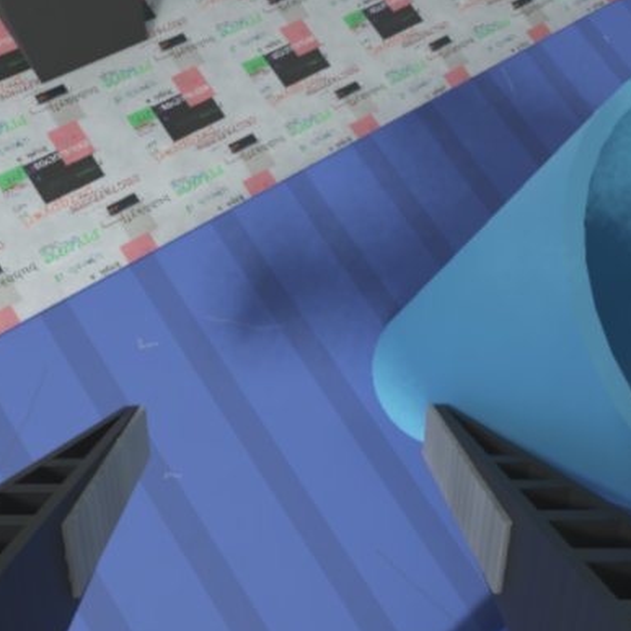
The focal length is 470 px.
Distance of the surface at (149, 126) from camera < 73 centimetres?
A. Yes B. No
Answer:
B.
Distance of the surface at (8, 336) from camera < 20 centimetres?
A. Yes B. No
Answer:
A.
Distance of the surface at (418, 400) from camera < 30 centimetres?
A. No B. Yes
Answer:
B.
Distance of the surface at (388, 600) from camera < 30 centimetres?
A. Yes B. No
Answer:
A.
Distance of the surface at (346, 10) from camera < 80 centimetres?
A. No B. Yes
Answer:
A.
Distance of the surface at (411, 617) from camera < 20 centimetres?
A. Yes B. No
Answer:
A.
